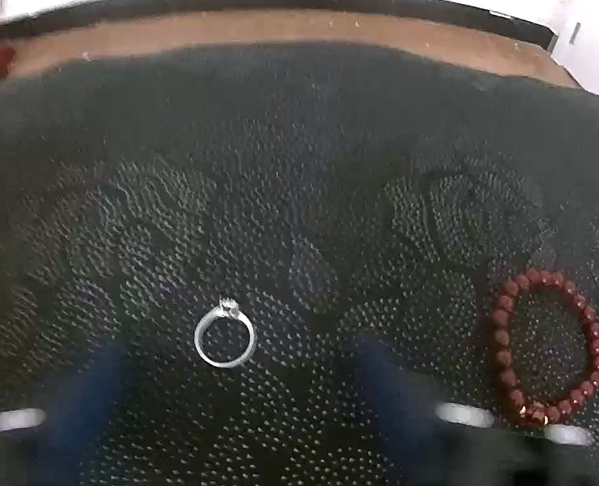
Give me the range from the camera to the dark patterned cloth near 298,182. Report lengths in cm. 15.4 cm
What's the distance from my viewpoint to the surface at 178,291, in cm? 12.2 cm
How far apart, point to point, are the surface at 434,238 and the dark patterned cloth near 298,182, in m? 0.057 m
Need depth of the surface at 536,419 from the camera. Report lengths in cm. 10.7 cm
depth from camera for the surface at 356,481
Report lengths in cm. 9.6 cm
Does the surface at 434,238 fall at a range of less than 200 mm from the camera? yes
